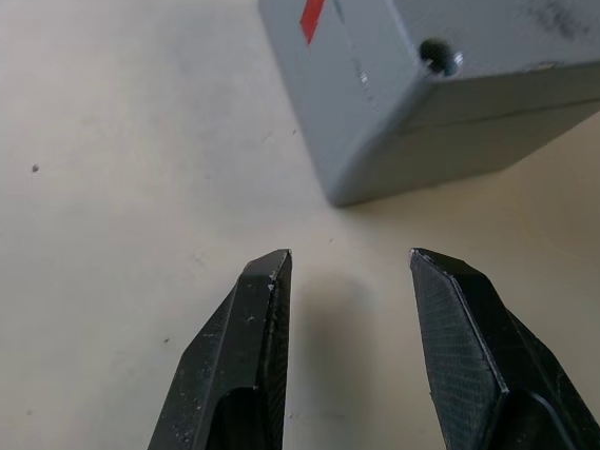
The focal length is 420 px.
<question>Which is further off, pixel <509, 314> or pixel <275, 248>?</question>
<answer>pixel <275, 248></answer>
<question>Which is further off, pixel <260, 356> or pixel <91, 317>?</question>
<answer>pixel <91, 317></answer>
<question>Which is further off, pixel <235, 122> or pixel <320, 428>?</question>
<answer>pixel <235, 122></answer>
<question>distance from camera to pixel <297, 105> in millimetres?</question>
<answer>121 millimeters</answer>
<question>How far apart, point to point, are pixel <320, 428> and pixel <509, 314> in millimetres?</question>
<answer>50 millimeters</answer>
